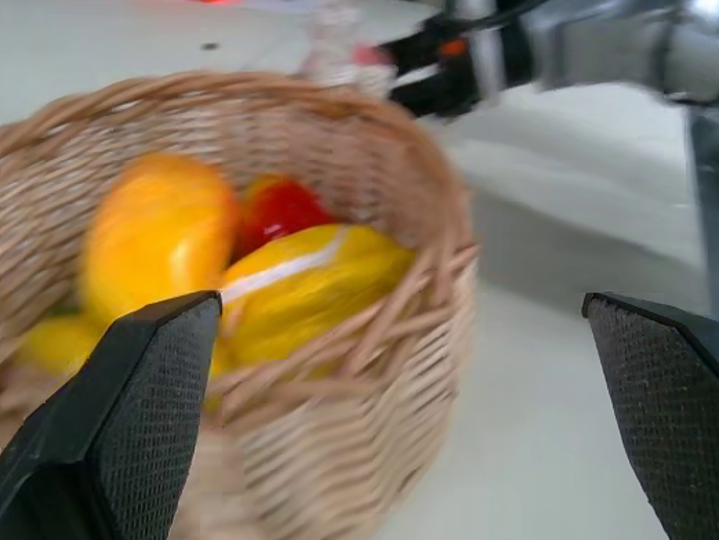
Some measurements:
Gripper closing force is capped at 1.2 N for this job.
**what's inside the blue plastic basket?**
basket is tan wicker, holds fruit-like items

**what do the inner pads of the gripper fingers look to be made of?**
They look like black textured rubber or plastic.

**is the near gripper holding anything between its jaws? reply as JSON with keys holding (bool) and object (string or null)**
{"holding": false, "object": null}

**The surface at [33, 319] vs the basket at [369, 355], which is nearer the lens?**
the basket at [369, 355]

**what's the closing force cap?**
1.2 N

